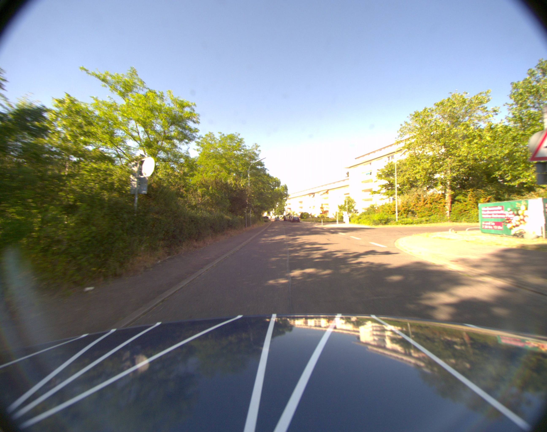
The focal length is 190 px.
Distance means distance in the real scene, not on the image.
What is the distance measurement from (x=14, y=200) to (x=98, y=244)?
59.4 inches

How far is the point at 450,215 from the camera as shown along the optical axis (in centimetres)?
2269

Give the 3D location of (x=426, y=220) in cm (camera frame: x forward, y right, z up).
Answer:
(2176, 1717, -33)

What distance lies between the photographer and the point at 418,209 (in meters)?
23.9

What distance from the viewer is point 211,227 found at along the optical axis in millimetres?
11654

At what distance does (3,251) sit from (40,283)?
4.88 ft

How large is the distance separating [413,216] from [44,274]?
28.9 metres

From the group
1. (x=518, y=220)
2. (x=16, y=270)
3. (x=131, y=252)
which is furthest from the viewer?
(x=518, y=220)

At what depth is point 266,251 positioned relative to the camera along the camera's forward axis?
9.09 metres

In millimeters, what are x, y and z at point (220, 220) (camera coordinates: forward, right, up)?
(12979, -3639, -127)

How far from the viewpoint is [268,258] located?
24.8 feet

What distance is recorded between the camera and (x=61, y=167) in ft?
16.8

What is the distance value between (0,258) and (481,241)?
43.7ft

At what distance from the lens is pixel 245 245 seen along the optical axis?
11.4 m

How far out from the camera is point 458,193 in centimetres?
2358

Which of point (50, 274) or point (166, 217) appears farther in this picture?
point (166, 217)

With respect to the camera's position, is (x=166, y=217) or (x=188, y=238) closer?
(x=166, y=217)

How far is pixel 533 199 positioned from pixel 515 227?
164cm

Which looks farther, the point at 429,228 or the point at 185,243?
the point at 429,228

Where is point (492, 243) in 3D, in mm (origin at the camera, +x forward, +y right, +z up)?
(6957, 7882, -936)

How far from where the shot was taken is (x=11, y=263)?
10.2 feet

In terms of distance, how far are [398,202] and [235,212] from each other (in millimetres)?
21651

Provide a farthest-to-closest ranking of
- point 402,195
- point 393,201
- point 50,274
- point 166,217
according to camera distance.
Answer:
point 393,201
point 402,195
point 166,217
point 50,274
